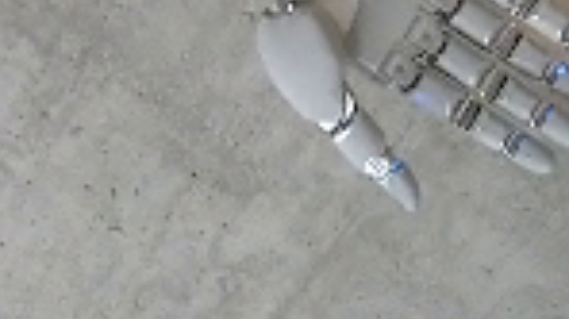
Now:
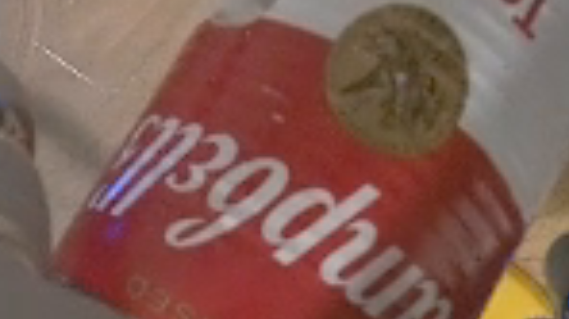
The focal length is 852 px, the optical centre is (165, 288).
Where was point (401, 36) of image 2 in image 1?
out of view
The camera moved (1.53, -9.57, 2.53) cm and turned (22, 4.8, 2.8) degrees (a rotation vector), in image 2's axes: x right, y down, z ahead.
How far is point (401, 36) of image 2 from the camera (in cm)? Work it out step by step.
Match in image 1: out of view, so can't triangulate
Depth by eye ~ 11.6 cm
